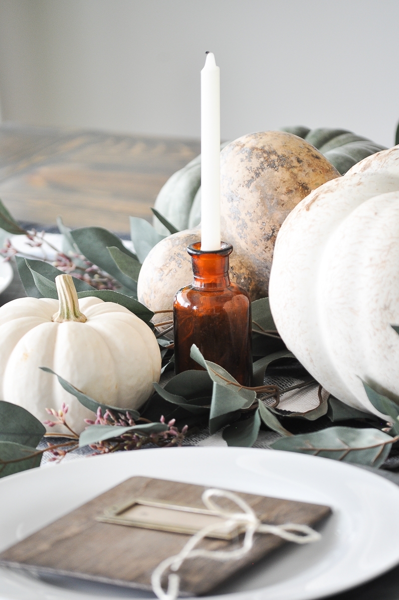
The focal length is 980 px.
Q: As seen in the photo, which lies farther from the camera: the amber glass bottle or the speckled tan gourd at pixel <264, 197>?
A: The speckled tan gourd
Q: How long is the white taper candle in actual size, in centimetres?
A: 14.0 centimetres
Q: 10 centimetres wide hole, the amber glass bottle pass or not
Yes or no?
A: Yes
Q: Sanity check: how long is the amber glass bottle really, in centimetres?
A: 10.7 centimetres
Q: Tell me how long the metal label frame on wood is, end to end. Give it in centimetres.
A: 7.7 centimetres
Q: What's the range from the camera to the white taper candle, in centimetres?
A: 69.1 centimetres
